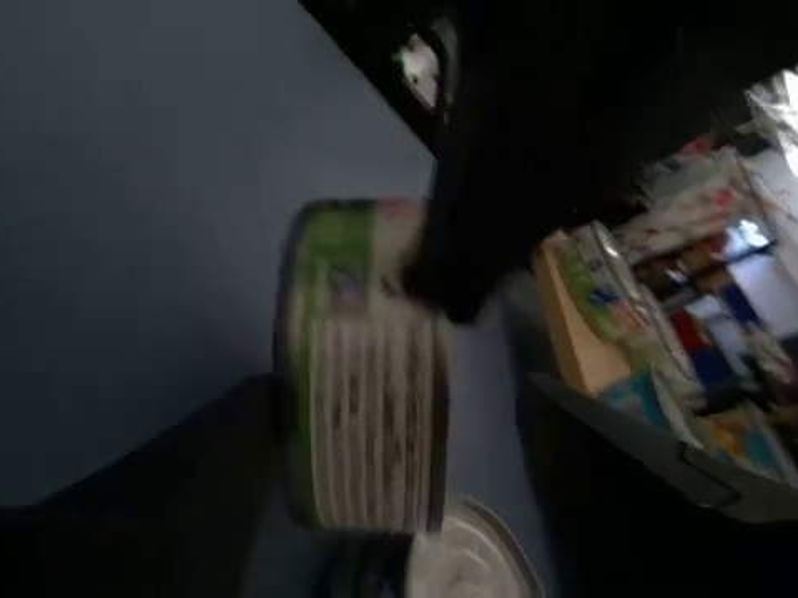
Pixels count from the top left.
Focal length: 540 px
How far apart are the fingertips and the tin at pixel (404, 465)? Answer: I estimate 1.5 cm.
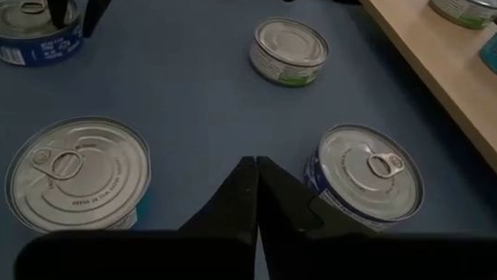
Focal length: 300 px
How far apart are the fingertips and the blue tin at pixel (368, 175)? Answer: I estimate 16.0 cm.
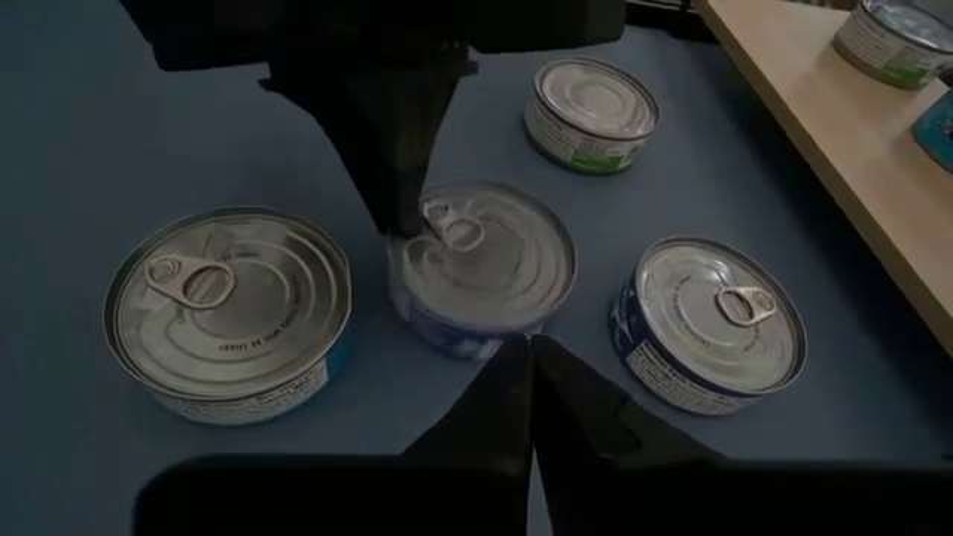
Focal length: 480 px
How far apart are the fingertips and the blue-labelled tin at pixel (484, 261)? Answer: I estimate 11.3 cm.
